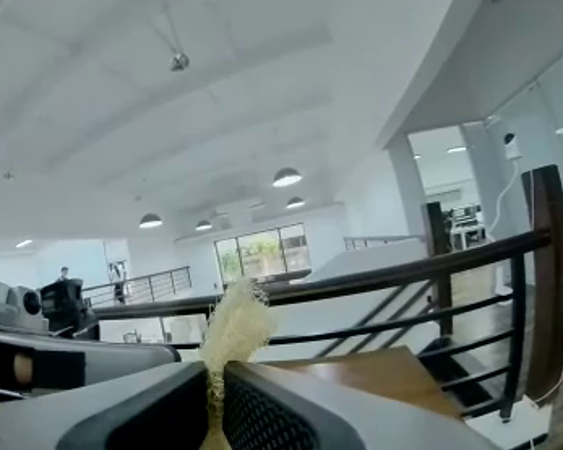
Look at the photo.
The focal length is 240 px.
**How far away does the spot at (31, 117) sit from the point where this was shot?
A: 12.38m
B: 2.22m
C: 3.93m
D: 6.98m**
B

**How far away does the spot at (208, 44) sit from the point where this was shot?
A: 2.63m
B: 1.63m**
A

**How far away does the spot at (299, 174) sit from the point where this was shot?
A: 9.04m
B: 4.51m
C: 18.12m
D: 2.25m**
B

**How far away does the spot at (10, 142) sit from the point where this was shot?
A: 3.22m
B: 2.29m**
B

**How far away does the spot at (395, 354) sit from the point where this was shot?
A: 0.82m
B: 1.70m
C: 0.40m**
A

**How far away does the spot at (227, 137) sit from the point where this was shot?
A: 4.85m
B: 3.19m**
A

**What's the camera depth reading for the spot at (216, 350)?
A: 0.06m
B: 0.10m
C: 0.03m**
B

